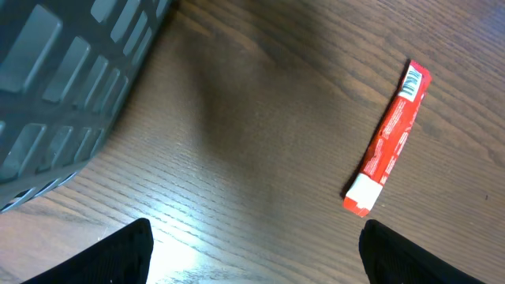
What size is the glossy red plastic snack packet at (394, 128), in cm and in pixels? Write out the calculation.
True size ≈ 15.4 cm
Endpoints: (354, 212), (424, 68)
Size in the image = √((424 - 354)² + (212 - 68)²) = 160 px
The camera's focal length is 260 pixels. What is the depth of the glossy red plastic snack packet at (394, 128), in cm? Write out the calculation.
Depth = focal length × true size / size in the image = 260 × 15.4 / 160 = 25.0 cm
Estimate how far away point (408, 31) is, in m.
0.253
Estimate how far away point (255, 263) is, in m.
0.227
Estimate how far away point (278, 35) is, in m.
0.234
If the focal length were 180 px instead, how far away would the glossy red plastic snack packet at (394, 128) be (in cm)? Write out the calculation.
Depth = focal length × true size / size in the image = 180 × 15.4 / 160 = 17.3 cm
